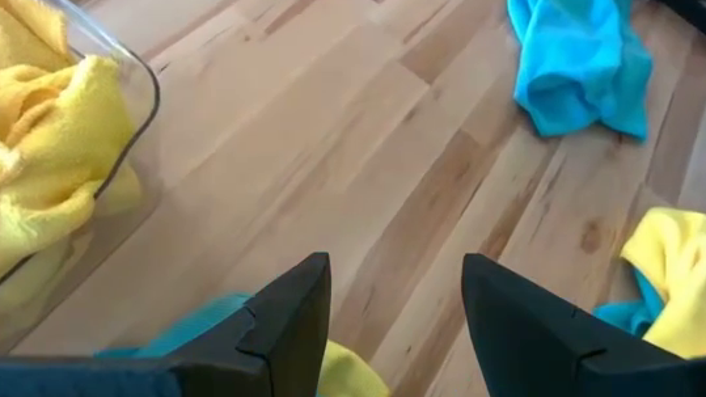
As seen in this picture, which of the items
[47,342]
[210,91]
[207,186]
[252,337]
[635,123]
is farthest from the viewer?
[635,123]

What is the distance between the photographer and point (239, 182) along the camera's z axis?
1.014 ft

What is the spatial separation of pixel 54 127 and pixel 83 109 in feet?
0.04

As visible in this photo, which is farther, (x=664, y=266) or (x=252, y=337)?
(x=664, y=266)

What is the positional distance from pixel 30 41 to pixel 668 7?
700 mm

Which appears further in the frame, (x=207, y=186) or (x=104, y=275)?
(x=207, y=186)

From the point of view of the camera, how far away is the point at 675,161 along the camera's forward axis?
1.437 ft

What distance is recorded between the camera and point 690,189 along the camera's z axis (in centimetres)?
42.7

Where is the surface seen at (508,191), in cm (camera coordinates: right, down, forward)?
(13.6, -0.6, 36.7)

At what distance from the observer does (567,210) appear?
14.78 inches

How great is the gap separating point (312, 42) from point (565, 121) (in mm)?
250

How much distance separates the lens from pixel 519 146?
0.39 metres

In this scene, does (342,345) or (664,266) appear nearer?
(342,345)

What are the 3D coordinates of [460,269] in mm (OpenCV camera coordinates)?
(83, 55, 326)

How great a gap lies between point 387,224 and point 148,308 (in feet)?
0.56

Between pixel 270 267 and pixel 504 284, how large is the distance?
227 mm

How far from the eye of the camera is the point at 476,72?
41.4 cm

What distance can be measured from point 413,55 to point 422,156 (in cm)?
10.9

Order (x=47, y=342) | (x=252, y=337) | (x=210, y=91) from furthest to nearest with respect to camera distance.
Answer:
(x=210, y=91), (x=47, y=342), (x=252, y=337)

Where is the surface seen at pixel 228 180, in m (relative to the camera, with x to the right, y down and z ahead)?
(-0.090, -0.013, 0.308)

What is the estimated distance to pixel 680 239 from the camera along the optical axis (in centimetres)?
33.9

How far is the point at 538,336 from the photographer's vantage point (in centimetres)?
6.7

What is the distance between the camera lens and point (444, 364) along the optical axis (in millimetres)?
294
